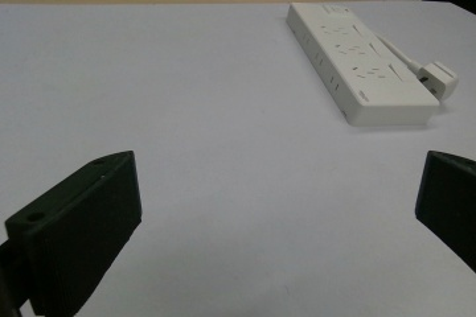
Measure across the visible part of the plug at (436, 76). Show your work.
Actual size: about 3.5 cm
Edge pixels: (426, 66), (451, 91)
Size in the image = sqrt((451 - 426)^2 + (91 - 66)^2) = 35 px
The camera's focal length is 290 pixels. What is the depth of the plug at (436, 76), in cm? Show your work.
Depth = focal length * actual size / size in the image = 290 * 3.5 / 35 = 29.0 cm
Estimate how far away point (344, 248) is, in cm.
17.5
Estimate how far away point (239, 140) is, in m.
0.222
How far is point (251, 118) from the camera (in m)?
0.242
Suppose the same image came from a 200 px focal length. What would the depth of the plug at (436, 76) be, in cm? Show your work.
Depth = focal length * actual size / size in the image = 200 * 3.5 / 35 = 20.0 cm
